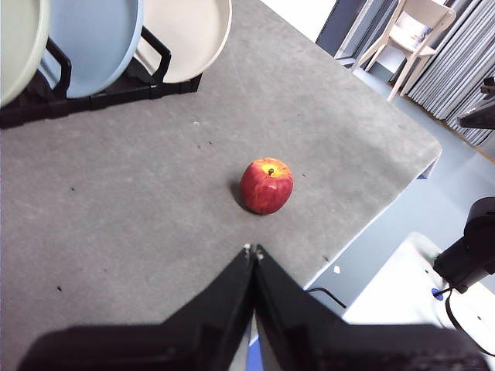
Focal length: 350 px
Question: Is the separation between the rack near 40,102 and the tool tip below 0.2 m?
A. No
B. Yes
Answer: A

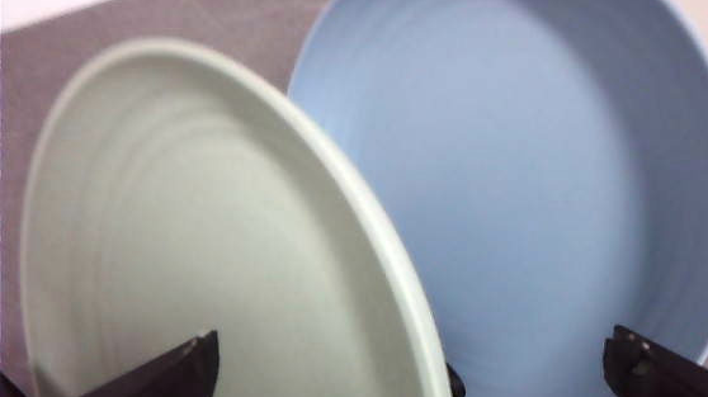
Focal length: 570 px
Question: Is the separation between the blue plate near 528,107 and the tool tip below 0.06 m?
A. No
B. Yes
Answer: A

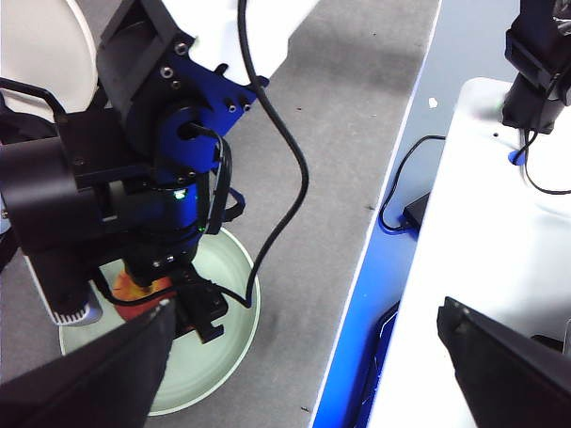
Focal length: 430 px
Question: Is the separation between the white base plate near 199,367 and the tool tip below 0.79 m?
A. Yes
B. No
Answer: A

